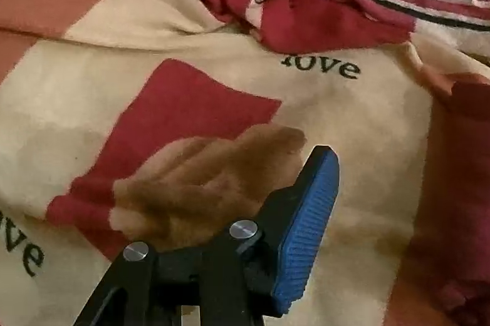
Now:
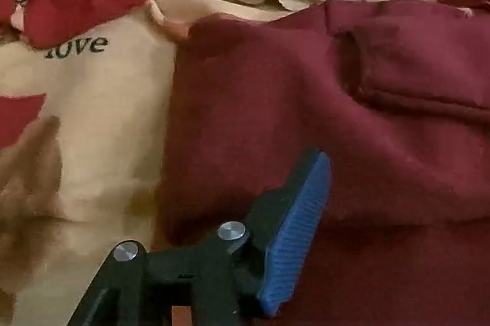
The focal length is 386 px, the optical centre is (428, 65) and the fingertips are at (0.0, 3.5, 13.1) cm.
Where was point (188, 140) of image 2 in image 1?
[463, 201]
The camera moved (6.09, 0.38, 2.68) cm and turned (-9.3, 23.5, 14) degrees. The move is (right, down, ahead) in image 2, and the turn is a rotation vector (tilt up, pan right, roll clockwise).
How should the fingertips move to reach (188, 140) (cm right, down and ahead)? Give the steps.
In image 1: (463, 201)
Lens distortion: too large to triangulate
Depth by eye ≈ 13.6 cm
Right of the camera ≈ -10.0 cm
Down from the camera ≈ 3.1 cm
From the fingertips = (right, down, depth) - fingertips = (-10.0, 3.1, 13.6) - (0.0, 3.5, 13.1) = (-10.0, -0.4, 0.5) cm
Is that point where the fingertips would close? no
